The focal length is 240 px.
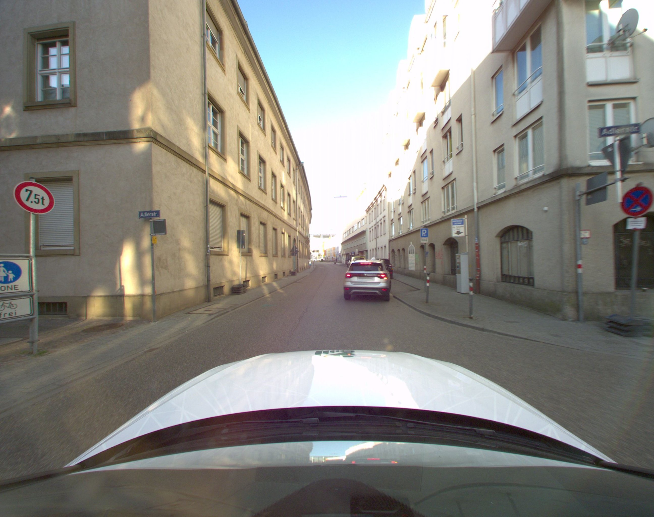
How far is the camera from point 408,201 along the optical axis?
64.6 feet

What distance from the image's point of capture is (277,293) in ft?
36.8

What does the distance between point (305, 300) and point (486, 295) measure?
6730 millimetres

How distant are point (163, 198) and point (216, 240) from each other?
3489 millimetres

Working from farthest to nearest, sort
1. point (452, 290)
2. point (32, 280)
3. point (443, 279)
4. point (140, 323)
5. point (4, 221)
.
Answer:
point (443, 279), point (452, 290), point (4, 221), point (140, 323), point (32, 280)

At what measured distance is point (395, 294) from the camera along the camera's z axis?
10.0 meters

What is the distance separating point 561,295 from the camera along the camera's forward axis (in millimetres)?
6087

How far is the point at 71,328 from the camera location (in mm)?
5933

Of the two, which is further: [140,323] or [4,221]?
[4,221]

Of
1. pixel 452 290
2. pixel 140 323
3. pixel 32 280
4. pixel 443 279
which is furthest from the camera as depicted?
pixel 443 279

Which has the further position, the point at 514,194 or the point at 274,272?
the point at 274,272

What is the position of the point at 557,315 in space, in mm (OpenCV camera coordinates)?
(5751, 1463, 6214)

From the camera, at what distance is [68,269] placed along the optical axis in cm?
702

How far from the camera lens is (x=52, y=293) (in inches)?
277

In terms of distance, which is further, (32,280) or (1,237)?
(1,237)

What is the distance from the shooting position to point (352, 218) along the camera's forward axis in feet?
191

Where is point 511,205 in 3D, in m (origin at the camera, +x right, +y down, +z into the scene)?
(5.77, -1.63, 7.87)

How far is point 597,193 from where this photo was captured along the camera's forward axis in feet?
19.5

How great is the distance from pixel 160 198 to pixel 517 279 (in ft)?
37.2

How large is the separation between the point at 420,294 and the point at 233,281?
27.7 ft

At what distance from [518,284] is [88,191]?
1314 centimetres

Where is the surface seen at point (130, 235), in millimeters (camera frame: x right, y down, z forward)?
(-5619, -608, 6851)

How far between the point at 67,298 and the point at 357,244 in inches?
1849
